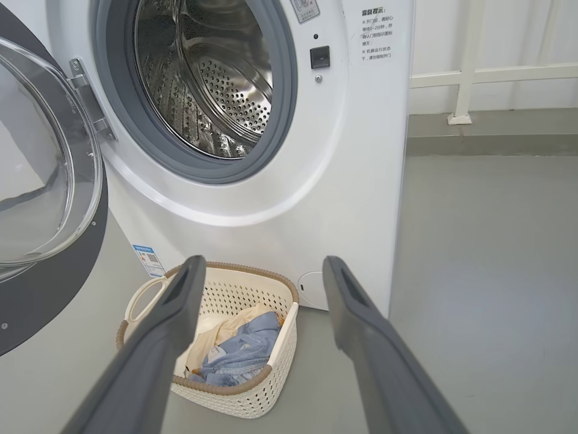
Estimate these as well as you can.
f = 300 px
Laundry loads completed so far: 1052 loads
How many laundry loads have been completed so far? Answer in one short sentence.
So far, 1052 loads have been completed.

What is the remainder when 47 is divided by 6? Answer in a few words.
The remainder is 5.

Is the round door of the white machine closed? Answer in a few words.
No, it isn't.

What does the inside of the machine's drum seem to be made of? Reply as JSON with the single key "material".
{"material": "metal"}

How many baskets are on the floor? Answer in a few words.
One basket.

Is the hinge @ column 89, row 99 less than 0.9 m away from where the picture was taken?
yes

